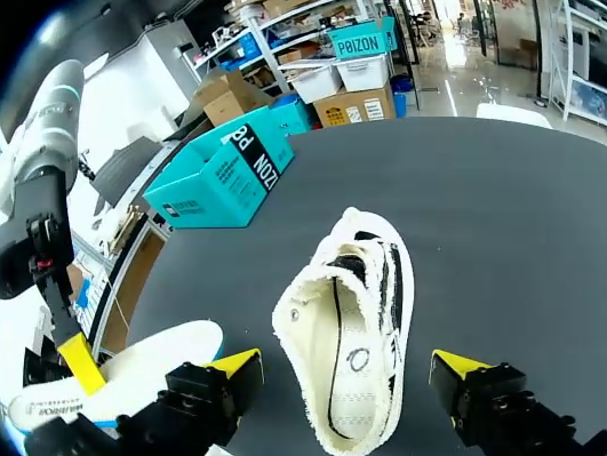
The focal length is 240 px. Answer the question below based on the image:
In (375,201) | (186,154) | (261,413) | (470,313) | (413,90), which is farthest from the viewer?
(413,90)

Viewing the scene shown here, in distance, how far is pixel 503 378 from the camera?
0.047 meters

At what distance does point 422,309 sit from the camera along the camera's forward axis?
0.723 feet

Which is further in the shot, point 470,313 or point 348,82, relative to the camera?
point 348,82

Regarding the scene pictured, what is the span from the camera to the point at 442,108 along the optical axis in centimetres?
182.3

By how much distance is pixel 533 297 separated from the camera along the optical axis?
0.526ft

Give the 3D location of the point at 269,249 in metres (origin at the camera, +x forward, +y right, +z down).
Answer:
(0.388, -0.056, 0.034)

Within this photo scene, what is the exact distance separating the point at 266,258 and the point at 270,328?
11.8 centimetres

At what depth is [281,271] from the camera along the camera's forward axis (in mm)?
345

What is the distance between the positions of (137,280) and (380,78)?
1.876m

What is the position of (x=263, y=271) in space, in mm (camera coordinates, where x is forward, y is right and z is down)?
(363, -62, 65)

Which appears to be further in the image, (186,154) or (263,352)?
(186,154)

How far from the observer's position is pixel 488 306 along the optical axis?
0.185 m

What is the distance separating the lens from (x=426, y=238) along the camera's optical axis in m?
0.273

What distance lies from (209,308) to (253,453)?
0.788 feet

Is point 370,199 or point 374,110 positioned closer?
point 370,199

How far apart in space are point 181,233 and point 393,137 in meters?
0.576

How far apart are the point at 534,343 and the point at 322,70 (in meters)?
1.619

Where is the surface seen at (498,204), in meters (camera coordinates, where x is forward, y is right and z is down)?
(0.252, 0.266, -0.044)

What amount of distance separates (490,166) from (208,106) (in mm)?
2053

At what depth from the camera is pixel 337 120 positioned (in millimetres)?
1569

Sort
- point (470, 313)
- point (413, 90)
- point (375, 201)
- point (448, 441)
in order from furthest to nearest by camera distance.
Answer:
point (413, 90)
point (375, 201)
point (470, 313)
point (448, 441)

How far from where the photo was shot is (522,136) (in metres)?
0.313
